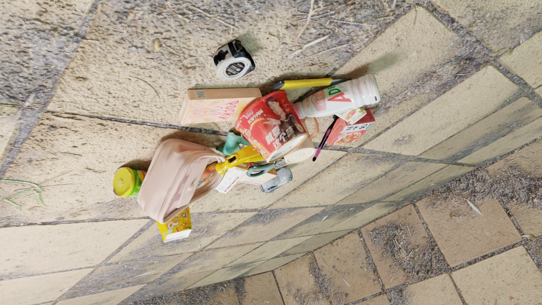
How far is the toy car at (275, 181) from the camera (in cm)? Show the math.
Edge pixels: (260, 189), (291, 171)
True span ≈ 11.8 cm
Span in the image = √((291 - 260)² + (189 - 171)²) = 36 px
Focal length ≈ 390 px
Depth = focal length × true span / span in the image = 390 × 11.8 / 36 = 127.8 cm
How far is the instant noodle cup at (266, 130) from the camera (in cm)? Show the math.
Edge pixels: (237, 131), (289, 101)
True span ≈ 13.0 cm
Span in the image = √((289 - 237)² + (131 - 101)²) = 60 px
Depth = focal length × true span / span in the image = 390 × 13.0 / 60 = 84.5 cm
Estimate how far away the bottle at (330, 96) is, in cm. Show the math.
Edge pixels: (295, 111), (378, 87)
True span ≈ 19.9 cm
Span in the image = √((378 - 295)² + (111 - 87)²) = 86 px
Depth = focal length × true span / span in the image = 390 × 19.9 / 86 = 90.2 cm
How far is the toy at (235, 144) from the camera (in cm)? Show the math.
Edge pixels: (240, 134), (225, 154)
True span ≈ 6.3 cm
Span in the image = √((240 - 225)² + (154 - 134)²) = 25 px
Depth = focal length × true span / span in the image = 390 × 6.3 / 25 = 98.3 cm
